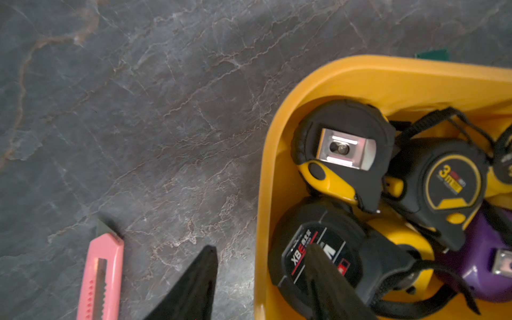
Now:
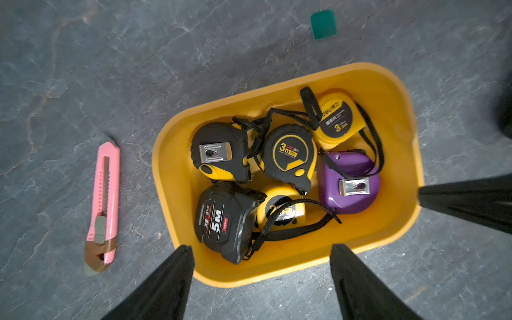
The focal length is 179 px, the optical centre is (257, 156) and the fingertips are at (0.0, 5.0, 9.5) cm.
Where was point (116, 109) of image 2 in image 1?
[120, 179]
